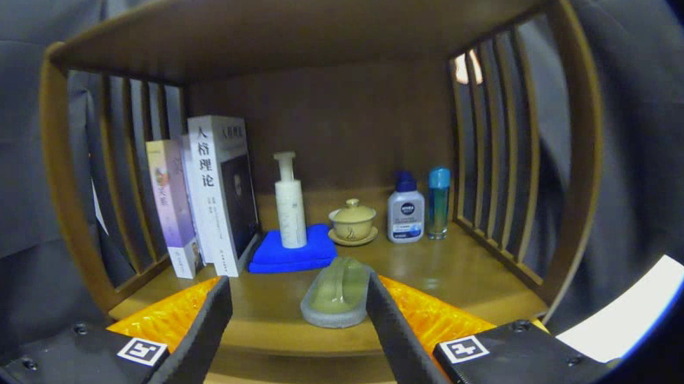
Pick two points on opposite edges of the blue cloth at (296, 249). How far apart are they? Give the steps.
Physical span: about 12.6 cm
Edge pixels: (254, 255), (334, 244)
Span in the image = sqrt((334 - 254)^2 + (255 - 244)^2) = 81 px
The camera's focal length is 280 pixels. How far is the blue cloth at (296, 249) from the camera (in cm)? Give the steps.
Depth = focal length * physical span / span in the image = 280 * 12.6 / 81 = 43.6 cm
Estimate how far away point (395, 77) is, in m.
0.508
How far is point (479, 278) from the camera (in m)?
0.296
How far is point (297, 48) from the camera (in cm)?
39.0
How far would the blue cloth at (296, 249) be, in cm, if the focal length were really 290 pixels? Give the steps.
Depth = focal length * physical span / span in the image = 290 * 12.6 / 81 = 45.1 cm
